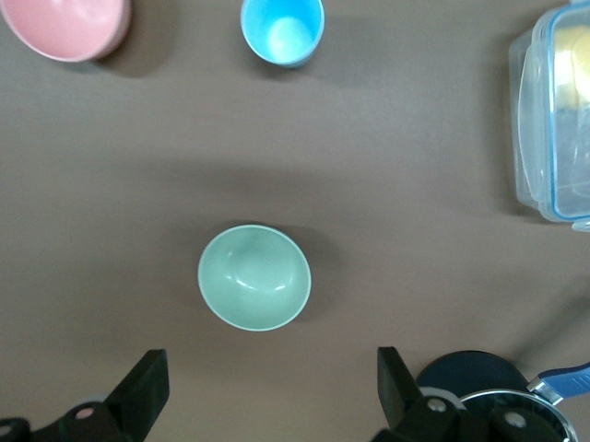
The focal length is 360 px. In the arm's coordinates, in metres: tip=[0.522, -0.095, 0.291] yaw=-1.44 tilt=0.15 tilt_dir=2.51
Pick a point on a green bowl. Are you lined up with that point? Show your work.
Green bowl: at (254, 275)
Where the gripper would land: (310, 217)
Error right in the picture ≈ -0.074 m
Error up in the picture ≈ -0.079 m
Picture right, in the arm's axes = (cos(yaw), sin(yaw)) = (cos(-1.44), sin(-1.44)) = (0.130, -0.991)
Picture up, in the arm's axes = (-sin(yaw), cos(yaw)) = (0.991, 0.130)
Move = error right × picture right + error up × picture up = -0.074 × (0.130, -0.991) + (-0.079) × (0.991, 0.130) = (-0.088, 0.063) m
Target = tip + move = (0.522, -0.095) + (-0.088, 0.063) = (0.434, -0.032) m
Distance to move = √((-0.088)² + 0.063²) = 0.108 m
Lined up (within 0.02 m)? 0.108 ≥ 0.02, so no
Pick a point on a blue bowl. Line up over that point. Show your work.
Blue bowl: at (283, 29)
Where the gripper would land: (310, 217)
Error right in the picture ≈ -0.028 m
Error up in the picture ≈ 0.217 m
Picture right, in the arm's axes = (cos(yaw), sin(yaw)) = (cos(-1.44), sin(-1.44)) = (0.130, -0.991)
Picture up, in the arm's axes = (-sin(yaw), cos(yaw)) = (0.991, 0.130)
Move = error right × picture right + error up × picture up = -0.028 × (0.130, -0.991) + 0.217 × (0.991, 0.130) = (0.211, 0.056) m
Target = tip + move = (0.522, -0.095) + (0.211, 0.056) = (0.733, -0.039) m
Distance to move = √(0.211² + 0.056²) = 0.218 m
Lined up already (within 0.02 m)? 0.218 ≥ 0.02, so no
